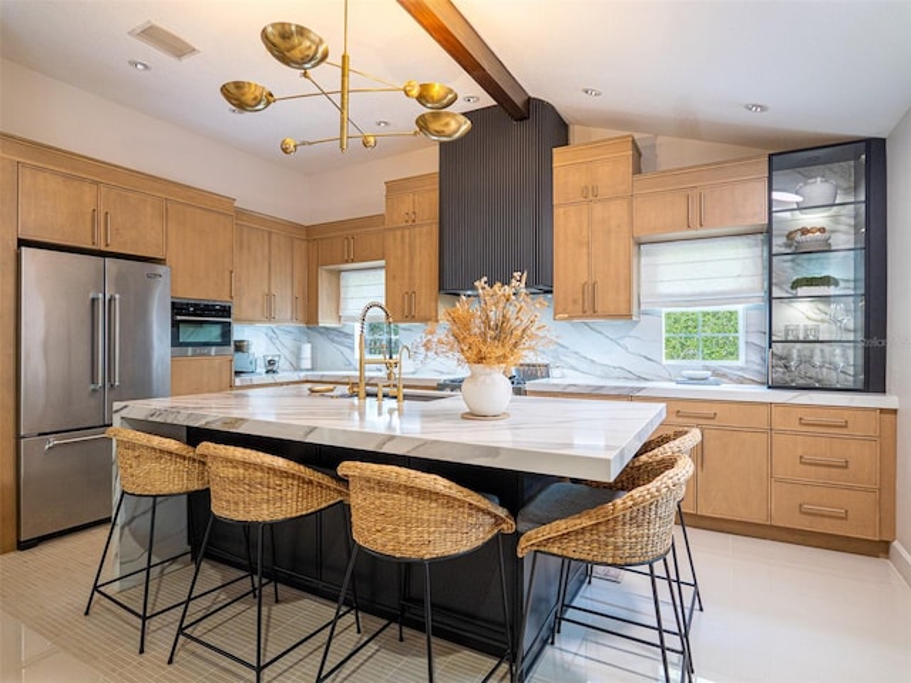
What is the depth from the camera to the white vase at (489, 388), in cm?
203.3
